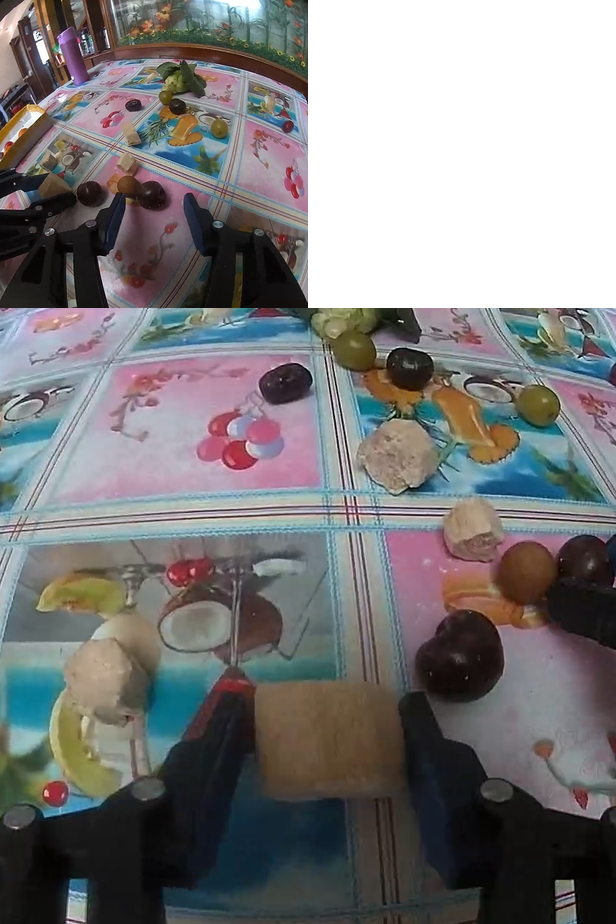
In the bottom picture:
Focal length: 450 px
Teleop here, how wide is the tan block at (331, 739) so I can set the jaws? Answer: Around 3.4 cm
